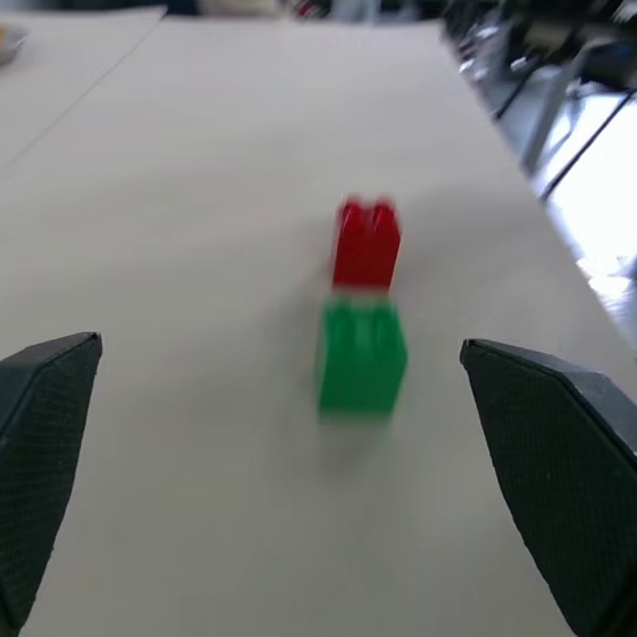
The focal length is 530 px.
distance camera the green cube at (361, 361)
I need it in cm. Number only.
20.2
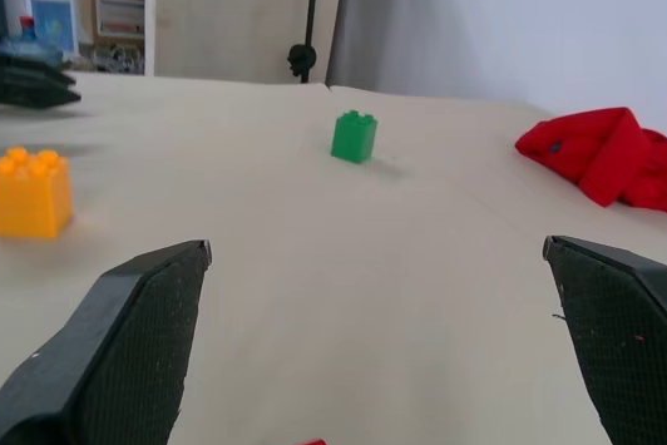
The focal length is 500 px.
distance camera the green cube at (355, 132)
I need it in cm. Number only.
46.8
